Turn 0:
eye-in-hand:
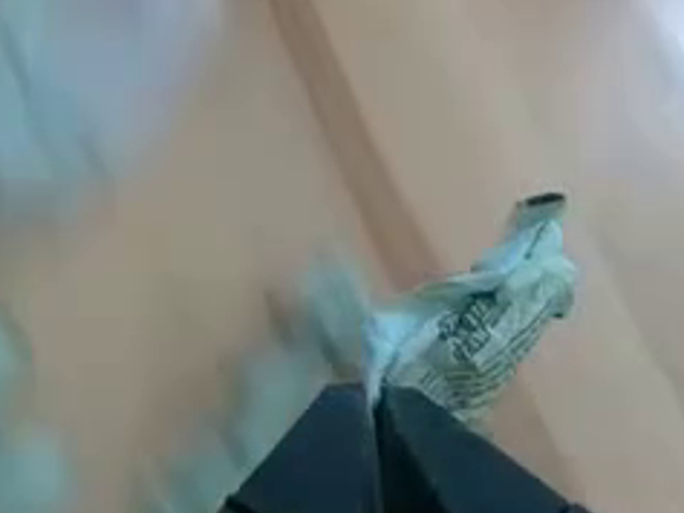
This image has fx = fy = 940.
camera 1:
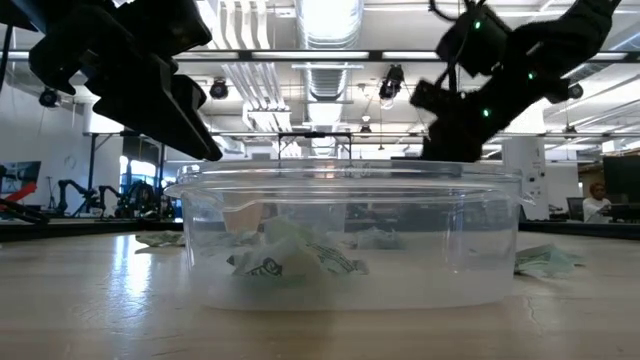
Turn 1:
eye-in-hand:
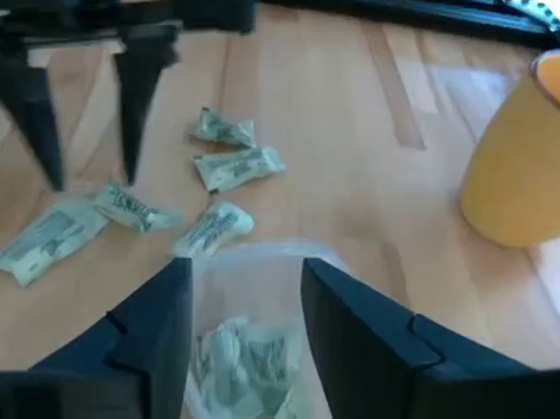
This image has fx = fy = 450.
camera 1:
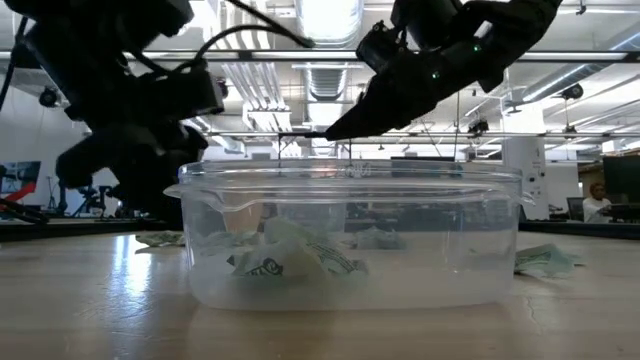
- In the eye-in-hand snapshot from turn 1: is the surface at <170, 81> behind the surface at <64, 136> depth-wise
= yes
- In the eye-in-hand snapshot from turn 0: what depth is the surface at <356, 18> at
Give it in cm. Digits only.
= 25.4
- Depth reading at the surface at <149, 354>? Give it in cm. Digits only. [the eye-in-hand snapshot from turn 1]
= 6.2
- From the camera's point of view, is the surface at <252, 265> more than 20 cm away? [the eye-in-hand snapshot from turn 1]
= yes
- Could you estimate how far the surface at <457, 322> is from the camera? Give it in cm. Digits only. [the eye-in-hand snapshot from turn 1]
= 27.3
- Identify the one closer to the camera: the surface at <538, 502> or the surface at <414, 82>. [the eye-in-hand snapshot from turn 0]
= surface at <538, 502>
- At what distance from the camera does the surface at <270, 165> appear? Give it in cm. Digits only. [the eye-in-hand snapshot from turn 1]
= 30.8
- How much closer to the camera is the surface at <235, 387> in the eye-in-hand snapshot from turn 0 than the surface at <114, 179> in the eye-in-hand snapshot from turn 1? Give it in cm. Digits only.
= 8.9
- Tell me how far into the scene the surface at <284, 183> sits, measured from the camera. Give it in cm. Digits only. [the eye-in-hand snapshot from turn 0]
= 21.9
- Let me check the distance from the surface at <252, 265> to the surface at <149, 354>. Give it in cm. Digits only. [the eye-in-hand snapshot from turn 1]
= 20.1
